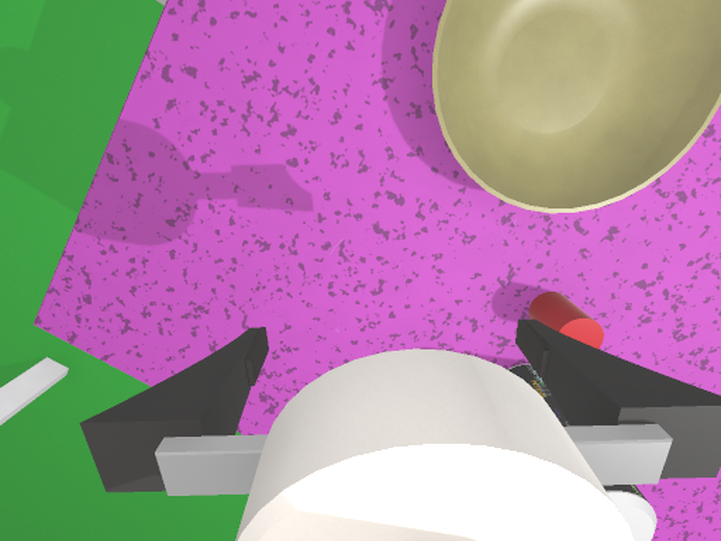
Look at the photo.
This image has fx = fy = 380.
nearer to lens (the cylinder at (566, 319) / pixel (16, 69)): The cylinder at (566, 319).
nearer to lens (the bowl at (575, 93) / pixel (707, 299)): The bowl at (575, 93).
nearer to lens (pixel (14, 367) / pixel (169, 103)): Pixel (169, 103).
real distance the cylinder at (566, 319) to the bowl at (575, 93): 15.5cm.
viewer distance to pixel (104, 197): 29.4cm.
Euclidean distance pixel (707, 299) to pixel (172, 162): 43.5cm.
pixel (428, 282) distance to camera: 30.9cm.
